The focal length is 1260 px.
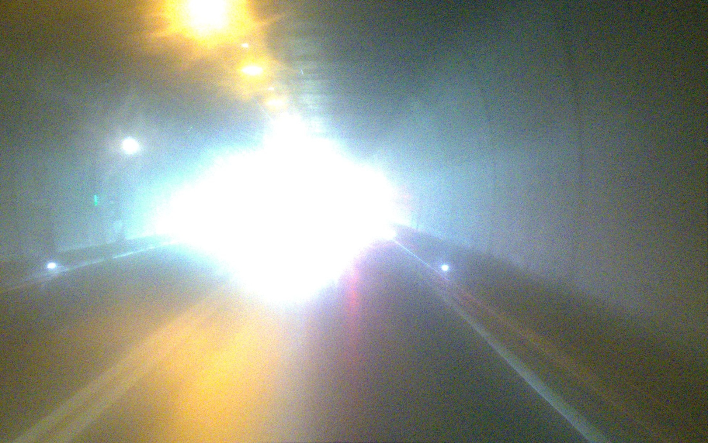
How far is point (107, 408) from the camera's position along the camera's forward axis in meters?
9.06

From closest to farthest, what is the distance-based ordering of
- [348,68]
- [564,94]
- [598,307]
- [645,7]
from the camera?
[645,7]
[598,307]
[564,94]
[348,68]

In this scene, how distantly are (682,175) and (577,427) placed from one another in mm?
5141

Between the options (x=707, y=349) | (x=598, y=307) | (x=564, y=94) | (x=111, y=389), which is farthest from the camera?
(x=564, y=94)

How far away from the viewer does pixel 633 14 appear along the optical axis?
14.4 metres

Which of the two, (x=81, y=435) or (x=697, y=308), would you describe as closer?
(x=81, y=435)

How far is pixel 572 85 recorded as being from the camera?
18.5 metres

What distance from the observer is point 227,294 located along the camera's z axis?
19608 mm

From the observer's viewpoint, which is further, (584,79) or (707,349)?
(584,79)

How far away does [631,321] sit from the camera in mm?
13795

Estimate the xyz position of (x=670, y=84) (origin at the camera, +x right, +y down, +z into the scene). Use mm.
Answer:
(3376, -1390, 13364)

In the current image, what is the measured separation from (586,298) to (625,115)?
2664 millimetres

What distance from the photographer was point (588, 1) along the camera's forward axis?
16003mm

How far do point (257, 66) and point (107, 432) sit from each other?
25278mm

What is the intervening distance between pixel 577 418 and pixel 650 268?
5040 millimetres

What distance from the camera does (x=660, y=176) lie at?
1341 centimetres

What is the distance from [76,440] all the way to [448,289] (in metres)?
13.5

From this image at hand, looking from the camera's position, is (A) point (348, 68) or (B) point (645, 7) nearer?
(B) point (645, 7)

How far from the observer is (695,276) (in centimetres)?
1194

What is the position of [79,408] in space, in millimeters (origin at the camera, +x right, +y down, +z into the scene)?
(-1967, 1372, 9121)

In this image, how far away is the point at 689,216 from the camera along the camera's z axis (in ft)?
39.3

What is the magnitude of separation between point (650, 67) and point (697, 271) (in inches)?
112

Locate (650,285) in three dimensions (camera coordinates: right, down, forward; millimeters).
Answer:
(3227, 736, 13633)
